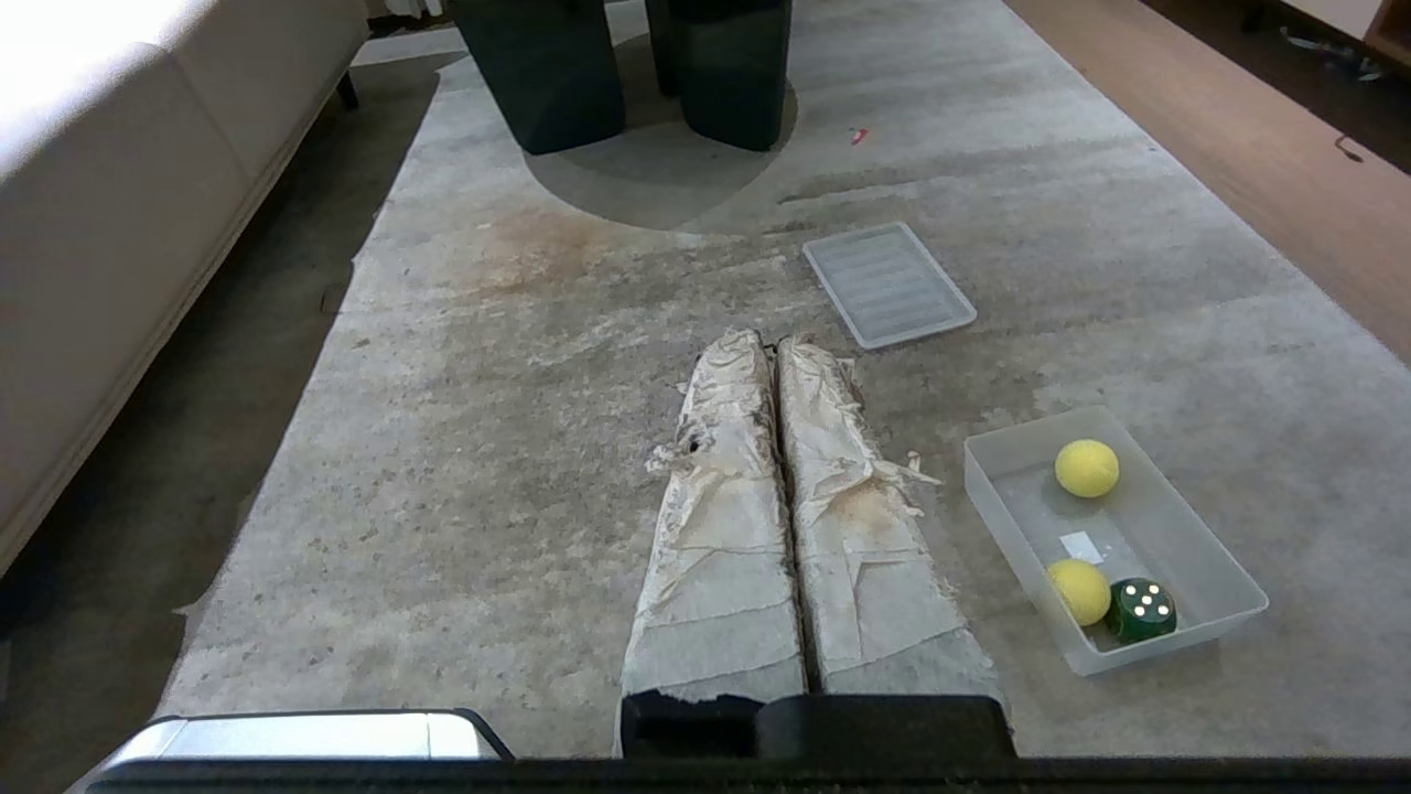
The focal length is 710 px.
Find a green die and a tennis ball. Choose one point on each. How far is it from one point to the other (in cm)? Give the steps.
Green die: at (1139, 619), depth ≈ 66.9 cm
Tennis ball: at (1085, 467), depth ≈ 78.7 cm
Difference across the image ≈ 13.5 cm
Depth difference = 78.7 - 66.9 = 11.8 cm
Distance = sqrt(difference across the image^2 + depth difference^2) = sqrt(13.5^2 + 11.8^2) = 17.9 cm
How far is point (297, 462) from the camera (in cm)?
100.6
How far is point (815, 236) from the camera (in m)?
1.231
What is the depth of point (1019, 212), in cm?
121.6
